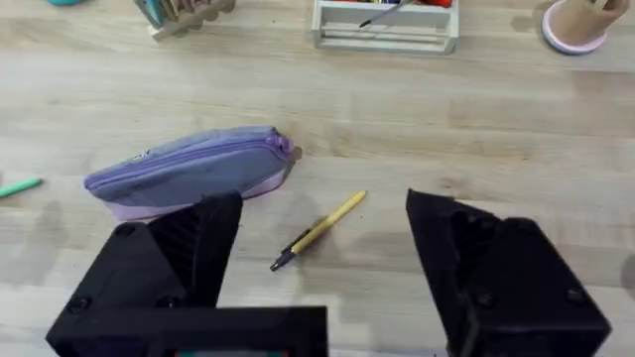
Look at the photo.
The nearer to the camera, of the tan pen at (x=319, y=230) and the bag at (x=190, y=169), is the bag.
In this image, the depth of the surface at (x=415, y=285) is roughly 424 millimetres.
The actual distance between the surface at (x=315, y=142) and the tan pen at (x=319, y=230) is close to 114 millimetres.
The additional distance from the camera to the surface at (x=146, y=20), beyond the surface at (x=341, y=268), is 88 millimetres.
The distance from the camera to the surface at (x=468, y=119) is 467 millimetres.
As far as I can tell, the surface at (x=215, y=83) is 492 millimetres from the camera.
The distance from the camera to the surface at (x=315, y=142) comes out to 468 millimetres.
